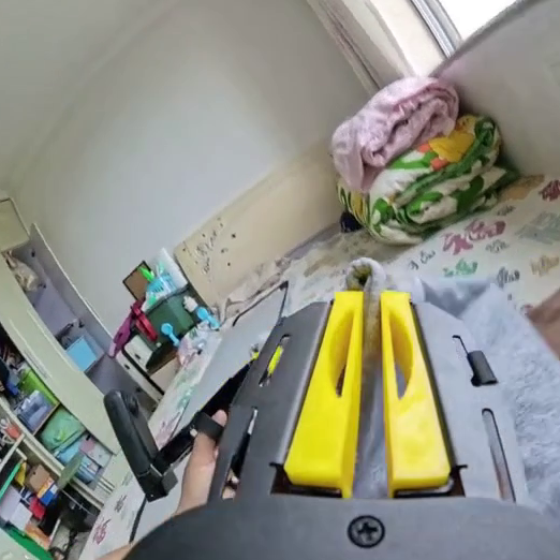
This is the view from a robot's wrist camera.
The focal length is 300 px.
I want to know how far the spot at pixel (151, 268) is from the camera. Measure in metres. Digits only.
4.108
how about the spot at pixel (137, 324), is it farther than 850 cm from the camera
No
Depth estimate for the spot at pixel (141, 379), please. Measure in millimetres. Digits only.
3741
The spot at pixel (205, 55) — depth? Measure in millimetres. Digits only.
3279
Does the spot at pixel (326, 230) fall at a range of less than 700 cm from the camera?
Yes
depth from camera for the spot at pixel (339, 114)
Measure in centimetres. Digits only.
333.2
